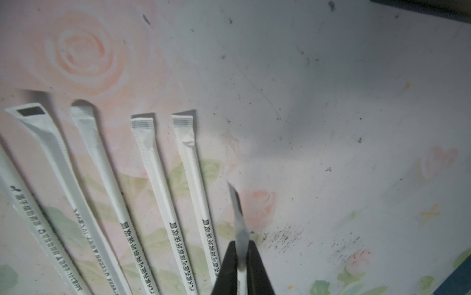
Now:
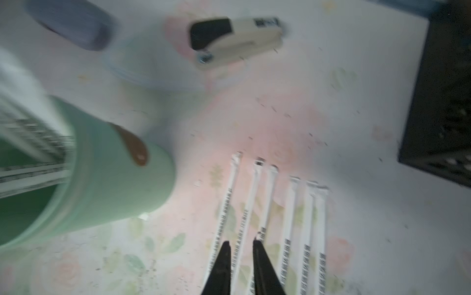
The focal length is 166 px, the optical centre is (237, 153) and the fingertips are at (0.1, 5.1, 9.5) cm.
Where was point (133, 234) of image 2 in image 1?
out of view
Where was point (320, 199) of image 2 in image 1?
[208, 142]
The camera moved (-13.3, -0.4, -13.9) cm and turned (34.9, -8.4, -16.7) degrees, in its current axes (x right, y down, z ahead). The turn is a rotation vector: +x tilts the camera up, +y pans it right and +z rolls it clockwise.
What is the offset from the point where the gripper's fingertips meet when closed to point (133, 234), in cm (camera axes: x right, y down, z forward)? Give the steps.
Same point in image 1: out of view, so can't triangulate
Depth ≈ 25.1 cm
Right of the camera ≈ -15.9 cm
Down from the camera ≈ 11.5 cm
Offset = (right, down, depth) − fingertips = (-15.9, 11.5, 25.1) − (0.1, 5.1, 9.5) = (-16.0, 6.4, 15.6) cm
Is that point where the fingertips would close? no
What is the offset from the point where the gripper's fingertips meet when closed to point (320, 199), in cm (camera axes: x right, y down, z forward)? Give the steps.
Same point in image 1: (208, 142)
Lens distortion: small
Corrected for the turn = (208, 142) rotated by (-34.9, 8.4, 16.7) degrees = (219, 245)
Disparity in x = 219 − 320 = -101 px
Pixels from centre = 219 − 237 = -18 px
Depth = (focal length × move right − pixels from centre × move ahead) ÷ disparity = (166 × (-13.3) − (-18) × (-13.9)) ÷ (-101) = (-2207.8 − 250.2) ÷ (-101) = -2458 ÷ (-101) = 24.3 cm
Right of the camera ≈ 12.2 cm
Down from the camera ≈ 6.3 cm
Offset = (right, down, depth) − fingertips = (12.2, 6.3, 24.3) − (0.1, 5.1, 9.5) = (12.1, 1.2, 14.8) cm
Is that point where the fingertips would close? no
